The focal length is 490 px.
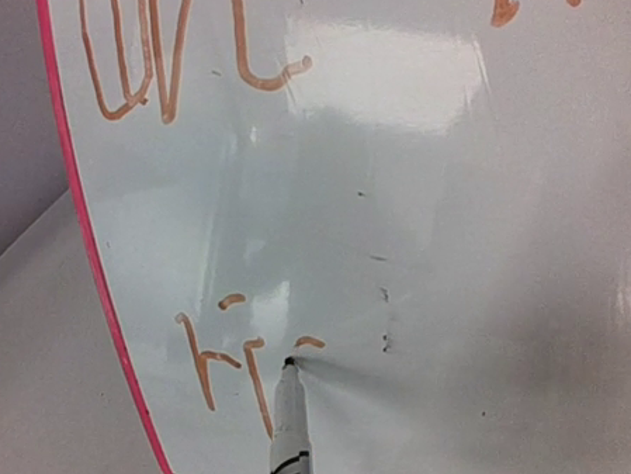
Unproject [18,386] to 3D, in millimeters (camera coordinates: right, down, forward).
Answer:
(-223, 109, 305)

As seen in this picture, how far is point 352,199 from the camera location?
4.73 inches

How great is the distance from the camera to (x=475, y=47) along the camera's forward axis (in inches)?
3.84

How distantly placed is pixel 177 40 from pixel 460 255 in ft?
0.31

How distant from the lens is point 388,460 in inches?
5.53

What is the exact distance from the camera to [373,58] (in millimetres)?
107

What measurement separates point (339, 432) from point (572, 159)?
0.10m

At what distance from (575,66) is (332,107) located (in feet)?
0.19

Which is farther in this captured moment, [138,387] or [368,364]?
[138,387]

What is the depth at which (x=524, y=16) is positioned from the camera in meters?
0.09

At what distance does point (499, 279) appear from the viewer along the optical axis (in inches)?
4.37

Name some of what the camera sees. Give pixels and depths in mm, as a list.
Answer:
- marker [290,449]: 103 mm

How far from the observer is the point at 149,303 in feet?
0.53

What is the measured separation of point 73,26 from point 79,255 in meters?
0.30

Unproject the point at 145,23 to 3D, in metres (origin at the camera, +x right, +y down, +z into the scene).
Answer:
(-0.048, -0.062, 0.125)

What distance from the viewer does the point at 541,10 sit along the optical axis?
0.09m

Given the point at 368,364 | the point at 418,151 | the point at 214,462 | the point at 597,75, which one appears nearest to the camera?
the point at 597,75

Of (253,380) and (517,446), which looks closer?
(517,446)
